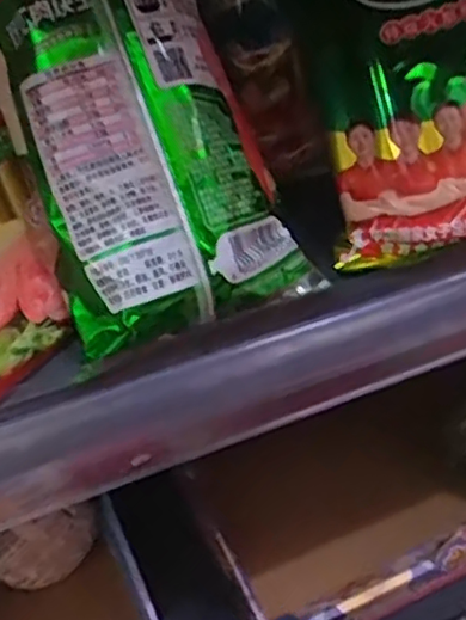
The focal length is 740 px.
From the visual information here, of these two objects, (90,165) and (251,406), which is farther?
(251,406)

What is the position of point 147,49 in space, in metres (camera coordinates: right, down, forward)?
(-0.037, -0.111, 0.314)

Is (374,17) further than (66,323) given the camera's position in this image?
Yes

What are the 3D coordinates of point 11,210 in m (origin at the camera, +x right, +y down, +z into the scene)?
(-0.101, -0.045, 0.341)

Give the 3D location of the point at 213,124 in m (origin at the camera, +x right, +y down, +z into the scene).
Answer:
(-0.009, -0.082, 0.323)

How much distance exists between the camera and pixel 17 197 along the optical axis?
0.345m

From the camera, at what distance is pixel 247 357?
0.350 m

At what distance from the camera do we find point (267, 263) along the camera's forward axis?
13.00 inches

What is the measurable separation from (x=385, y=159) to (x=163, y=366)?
15.7 centimetres

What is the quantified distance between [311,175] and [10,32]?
0.682 feet

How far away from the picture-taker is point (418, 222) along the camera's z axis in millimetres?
373

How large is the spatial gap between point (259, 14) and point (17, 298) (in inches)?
8.71

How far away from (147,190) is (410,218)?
13.9 cm

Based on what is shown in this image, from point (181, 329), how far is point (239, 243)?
46 mm

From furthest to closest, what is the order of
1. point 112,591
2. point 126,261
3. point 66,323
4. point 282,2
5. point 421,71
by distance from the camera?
point 112,591 → point 282,2 → point 421,71 → point 66,323 → point 126,261

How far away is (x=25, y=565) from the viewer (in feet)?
1.780

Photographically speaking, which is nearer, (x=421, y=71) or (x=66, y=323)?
(x=66, y=323)

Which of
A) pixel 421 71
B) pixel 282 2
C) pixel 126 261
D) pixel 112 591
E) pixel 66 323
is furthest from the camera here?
pixel 112 591

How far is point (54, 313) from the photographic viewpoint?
33.8 cm

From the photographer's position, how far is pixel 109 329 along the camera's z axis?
1.060 feet

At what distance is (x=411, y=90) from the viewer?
37.9 cm

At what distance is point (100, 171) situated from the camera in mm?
312

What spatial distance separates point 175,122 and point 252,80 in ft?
0.453
